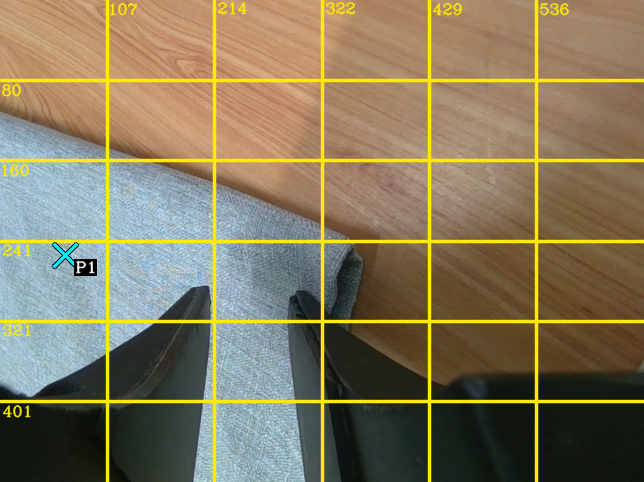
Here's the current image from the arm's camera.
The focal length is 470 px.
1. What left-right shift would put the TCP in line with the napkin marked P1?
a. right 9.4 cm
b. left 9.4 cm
b
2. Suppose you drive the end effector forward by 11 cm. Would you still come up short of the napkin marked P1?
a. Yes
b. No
b
